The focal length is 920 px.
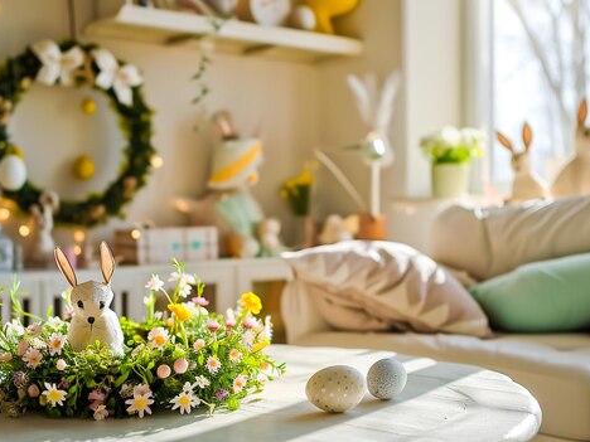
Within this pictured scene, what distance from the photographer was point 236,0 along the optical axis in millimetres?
3563

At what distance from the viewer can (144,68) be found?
3.53 m

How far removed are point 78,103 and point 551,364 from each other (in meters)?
1.96

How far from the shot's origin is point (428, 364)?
1851 mm

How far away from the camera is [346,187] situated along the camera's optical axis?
388 centimetres

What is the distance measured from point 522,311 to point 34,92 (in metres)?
1.84

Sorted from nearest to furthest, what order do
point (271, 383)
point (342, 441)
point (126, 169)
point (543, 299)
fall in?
point (342, 441) → point (271, 383) → point (543, 299) → point (126, 169)

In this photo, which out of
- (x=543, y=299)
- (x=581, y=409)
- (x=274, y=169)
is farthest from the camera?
(x=274, y=169)

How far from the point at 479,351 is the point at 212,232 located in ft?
4.24

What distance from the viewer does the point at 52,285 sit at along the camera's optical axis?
2.94m

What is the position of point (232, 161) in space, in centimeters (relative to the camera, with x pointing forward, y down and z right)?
(357, -23, -24)

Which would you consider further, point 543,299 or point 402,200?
point 402,200

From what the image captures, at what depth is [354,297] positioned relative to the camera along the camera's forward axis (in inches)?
106

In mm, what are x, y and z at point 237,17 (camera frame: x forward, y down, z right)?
(3740, -832, -234)

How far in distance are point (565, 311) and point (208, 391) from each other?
1.43 m

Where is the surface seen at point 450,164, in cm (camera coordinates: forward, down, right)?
(349, -22, 59)

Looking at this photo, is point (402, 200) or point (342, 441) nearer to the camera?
point (342, 441)

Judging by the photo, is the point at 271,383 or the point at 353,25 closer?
the point at 271,383

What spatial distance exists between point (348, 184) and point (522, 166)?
35.0 inches

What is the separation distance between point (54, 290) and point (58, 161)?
0.57 metres

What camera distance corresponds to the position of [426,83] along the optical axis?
12.4ft

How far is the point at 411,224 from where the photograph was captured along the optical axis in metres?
3.71

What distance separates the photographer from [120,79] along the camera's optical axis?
325cm
